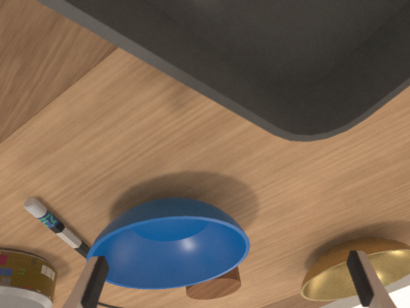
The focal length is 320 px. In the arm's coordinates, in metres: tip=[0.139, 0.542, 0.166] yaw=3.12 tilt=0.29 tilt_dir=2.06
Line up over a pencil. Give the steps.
Pencil: pixel (56, 226)
Going straight down, the gripper lands at: (202, 102)
Offset right in the picture: about -0.108 m
Offset up in the picture: about -0.087 m
Picture right, in the arm's axes = (cos(yaw), sin(yaw)) = (cos(3.12), sin(3.12)) = (-1.000, 0.022)
Picture up, in the arm's axes = (-sin(yaw), cos(yaw)) = (-0.022, -1.000)
Move = offset right * picture right + offset up * picture up = -0.108 * (-1.000, 0.022) + (-0.087) * (-0.022, -1.000) = (0.110, 0.085) m
Target = tip + move = (0.139, 0.542) + (0.110, 0.085) = (0.249, 0.627) m
Distance to move = sqrt(0.110^2 + 0.085^2) = 0.139 m
Already lined up (within 0.02 m)? 0.139 >= 0.02, so no
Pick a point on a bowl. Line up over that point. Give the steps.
Bowl: pixel (169, 244)
Going straight down, the gripper lands at: (202, 102)
Offset right in the picture: about -0.038 m
Offset up in the picture: about -0.141 m
Picture right, in the arm's axes = (cos(yaw), sin(yaw)) = (cos(3.12), sin(3.12)) = (-1.000, 0.022)
Picture up, in the arm's axes = (-sin(yaw), cos(yaw)) = (-0.022, -1.000)
Move = offset right * picture right + offset up * picture up = -0.038 * (-1.000, 0.022) + (-0.141) * (-0.022, -1.000) = (0.041, 0.140) m
Target = tip + move = (0.139, 0.542) + (0.041, 0.140) = (0.180, 0.682) m
Distance to move = sqrt(0.041^2 + 0.140^2) = 0.146 m
Already lined up (within 0.02 m)? 0.146 >= 0.02, so no
